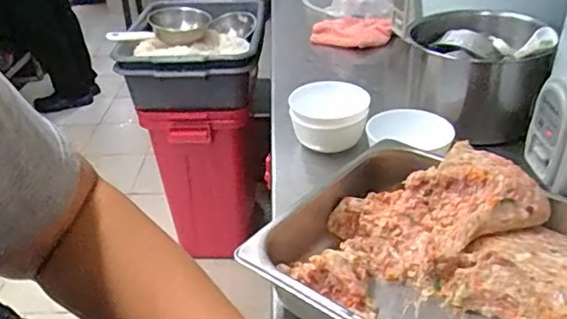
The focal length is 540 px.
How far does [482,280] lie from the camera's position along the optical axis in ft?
1.576

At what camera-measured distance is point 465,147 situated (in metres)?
0.562

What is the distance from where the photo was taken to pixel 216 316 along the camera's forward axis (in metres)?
0.329

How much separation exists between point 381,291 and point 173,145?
1113 mm

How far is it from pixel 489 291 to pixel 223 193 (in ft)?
3.950

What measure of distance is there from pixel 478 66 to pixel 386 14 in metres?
0.525

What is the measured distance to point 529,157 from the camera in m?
0.608

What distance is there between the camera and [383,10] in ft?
3.902

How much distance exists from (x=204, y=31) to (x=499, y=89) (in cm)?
103.6

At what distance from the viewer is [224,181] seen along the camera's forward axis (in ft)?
5.261

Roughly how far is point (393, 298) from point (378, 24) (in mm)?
723

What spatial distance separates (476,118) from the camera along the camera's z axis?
2.481 feet

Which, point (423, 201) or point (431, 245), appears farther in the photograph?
point (423, 201)

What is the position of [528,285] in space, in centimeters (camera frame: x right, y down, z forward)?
(20.8, 10.7, 45.5)

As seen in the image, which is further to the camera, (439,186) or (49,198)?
(439,186)

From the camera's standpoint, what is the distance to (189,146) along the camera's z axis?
1547 millimetres

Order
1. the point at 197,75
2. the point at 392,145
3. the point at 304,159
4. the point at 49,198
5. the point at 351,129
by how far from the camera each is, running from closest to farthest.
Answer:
1. the point at 49,198
2. the point at 392,145
3. the point at 351,129
4. the point at 197,75
5. the point at 304,159

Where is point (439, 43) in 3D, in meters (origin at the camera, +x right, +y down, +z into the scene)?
(0.225, -0.167, 0.781)

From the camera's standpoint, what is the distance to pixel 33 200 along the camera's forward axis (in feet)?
0.987

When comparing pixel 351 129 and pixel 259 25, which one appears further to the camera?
pixel 259 25

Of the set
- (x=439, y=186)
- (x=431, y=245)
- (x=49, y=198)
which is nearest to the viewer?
(x=49, y=198)

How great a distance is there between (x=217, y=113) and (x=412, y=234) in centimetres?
102.5

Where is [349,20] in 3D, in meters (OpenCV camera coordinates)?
(0.141, -0.297, 1.160)
